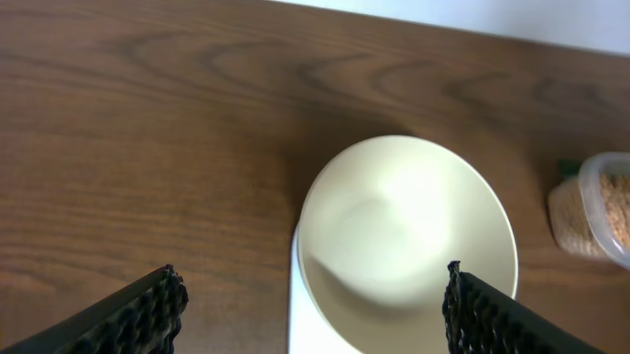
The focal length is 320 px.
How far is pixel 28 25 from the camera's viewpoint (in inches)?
13.20

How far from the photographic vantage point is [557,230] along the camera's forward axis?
361 mm

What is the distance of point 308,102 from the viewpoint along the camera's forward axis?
1.208 ft

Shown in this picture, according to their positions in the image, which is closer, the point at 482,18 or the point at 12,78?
the point at 12,78

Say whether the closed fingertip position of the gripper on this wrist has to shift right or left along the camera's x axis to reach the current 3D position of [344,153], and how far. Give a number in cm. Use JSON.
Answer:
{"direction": "right", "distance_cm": 2.0}

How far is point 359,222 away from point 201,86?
0.741ft

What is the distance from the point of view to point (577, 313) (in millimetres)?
347

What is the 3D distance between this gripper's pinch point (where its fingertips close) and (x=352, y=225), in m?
0.198

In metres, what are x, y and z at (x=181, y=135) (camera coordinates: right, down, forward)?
(-0.140, -0.043, 0.328)

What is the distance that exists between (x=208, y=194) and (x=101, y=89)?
158mm

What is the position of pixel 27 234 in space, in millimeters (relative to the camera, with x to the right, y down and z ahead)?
(-252, 50, 274)

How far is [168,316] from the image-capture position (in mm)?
92

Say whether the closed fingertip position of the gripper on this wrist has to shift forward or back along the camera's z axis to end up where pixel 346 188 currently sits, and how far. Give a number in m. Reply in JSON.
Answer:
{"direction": "forward", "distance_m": 0.188}

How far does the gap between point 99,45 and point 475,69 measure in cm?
46.3

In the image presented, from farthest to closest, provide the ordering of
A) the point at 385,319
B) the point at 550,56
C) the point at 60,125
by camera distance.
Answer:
1. the point at 550,56
2. the point at 60,125
3. the point at 385,319

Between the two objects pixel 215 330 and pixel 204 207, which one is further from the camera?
pixel 204 207

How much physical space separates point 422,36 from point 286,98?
0.218 meters

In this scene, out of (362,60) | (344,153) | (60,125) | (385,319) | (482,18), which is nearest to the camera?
(344,153)

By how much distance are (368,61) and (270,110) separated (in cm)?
14.6

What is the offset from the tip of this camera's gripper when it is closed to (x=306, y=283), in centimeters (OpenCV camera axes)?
(-0.6, 3.4, 10.7)

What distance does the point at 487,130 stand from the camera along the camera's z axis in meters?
0.405

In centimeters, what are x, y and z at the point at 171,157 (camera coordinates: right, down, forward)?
(-14.6, -1.9, 31.9)

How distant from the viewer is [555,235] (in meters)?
0.366

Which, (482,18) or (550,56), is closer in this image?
(482,18)

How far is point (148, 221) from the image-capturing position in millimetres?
295

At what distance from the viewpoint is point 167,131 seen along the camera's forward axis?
0.327 meters

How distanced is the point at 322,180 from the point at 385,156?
0.064 metres
